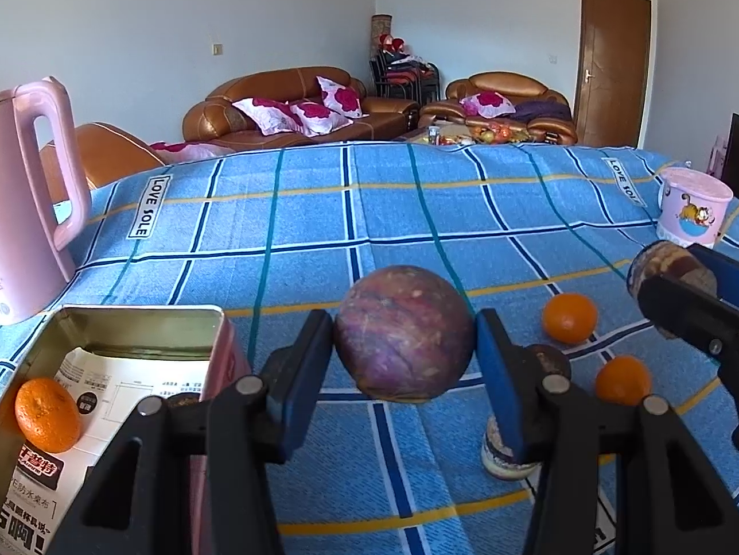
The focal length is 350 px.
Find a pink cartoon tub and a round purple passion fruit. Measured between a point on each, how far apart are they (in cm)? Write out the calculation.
Pink cartoon tub: at (694, 199), depth ≈ 29.0 cm
Round purple passion fruit: at (404, 336), depth ≈ 10.1 cm
Difference across the image ≈ 33.1 cm
Depth difference = 29.0 − 10.1 = 18.9 cm
Distance = √(difference across the image² + depth difference²) = √(33.1² + 18.9²) = 38.1 cm
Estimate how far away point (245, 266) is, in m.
0.283
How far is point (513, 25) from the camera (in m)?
3.485
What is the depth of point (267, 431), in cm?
6.6
